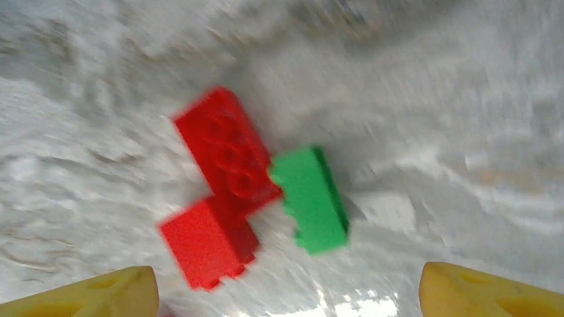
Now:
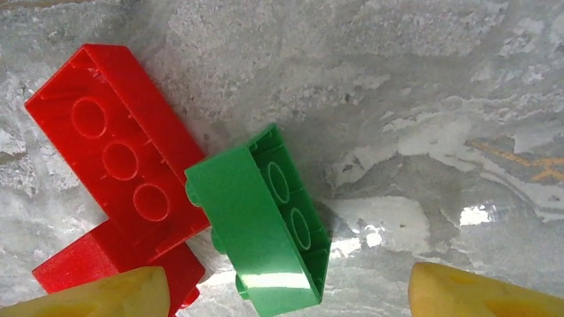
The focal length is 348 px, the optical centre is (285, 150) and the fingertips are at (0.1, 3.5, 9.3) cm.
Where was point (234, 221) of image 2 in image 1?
[301, 193]
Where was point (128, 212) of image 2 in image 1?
[225, 191]
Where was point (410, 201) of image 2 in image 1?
[402, 196]
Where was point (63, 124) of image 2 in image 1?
[196, 135]
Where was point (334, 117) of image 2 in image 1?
[356, 140]
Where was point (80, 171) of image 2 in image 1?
[200, 163]
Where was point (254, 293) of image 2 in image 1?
[308, 238]
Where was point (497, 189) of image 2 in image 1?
[458, 190]
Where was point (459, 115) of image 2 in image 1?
[434, 143]
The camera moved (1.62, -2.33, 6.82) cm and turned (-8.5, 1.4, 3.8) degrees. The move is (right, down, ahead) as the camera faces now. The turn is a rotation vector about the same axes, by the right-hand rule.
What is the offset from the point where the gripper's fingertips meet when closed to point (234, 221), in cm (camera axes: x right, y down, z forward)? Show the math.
In image 1: (301, 193)
Lens distortion: small
Corrected for the turn = (301, 193) rotated by (8.5, -1.4, -3.8) degrees = (293, 140)
Shift in y = 140 − 221 = -81 px
Pixels from centre = 140 − 150 = -10 px
Depth = (focal length × move down − pixels from centre × move ahead) ÷ shift = (348 × (-2.33) − (-10) × 6.82) ÷ (-81) = (-810.84 − (-68.2)) ÷ (-81) = -742.64 ÷ (-81) = 9.2 cm
Right of the camera = (x − centre x) × depth ÷ focal length = (234 − 285) × 9.2 ÷ 348 = -1.3 cm
Down from the camera = (y − centre y) × depth ÷ focal length = (221 − 150) × 9.2 ÷ 348 = 1.9 cm
Offset = (right, down, depth) − fingertips = (-1.3, 1.9, 9.2) − (0.1, 3.5, 9.3) = (-1.4, -1.6, -0.1) cm
Between the fingers? maybe
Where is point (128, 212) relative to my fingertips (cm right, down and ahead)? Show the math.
In image 1: (225, 191)
Lens distortion: small
Corrected for the turn = (225, 191) rotated by (8.5, -1.4, -3.8) degrees = (218, 143)
Shift in x = 218 − 128 = 90 px
Pixels from centre = 218 − 285 = -67 px
Depth = (focal length × move right − pixels from centre × move ahead) ÷ shift = (348 × 1.62 − (-67) × 6.82) ÷ 90 = (563.76 − (-456.94)) ÷ 90 = 1020.7 ÷ 90 = 11.3 cm
Right of the camera = (x − centre x) × depth ÷ focal length = (128 − 285) × 11.3 ÷ 348 = -5.1 cm
Down from the camera = (y − centre y) × depth ÷ focal length = (212 − 150) × 11.3 ÷ 348 = 2.0 cm
Offset = (right, down, depth) − fingertips = (-5.1, 2.0, 11.3) − (0.1, 3.5, 9.3) = (-5.2, -1.5, 2.0) cm
Between the fingers? no
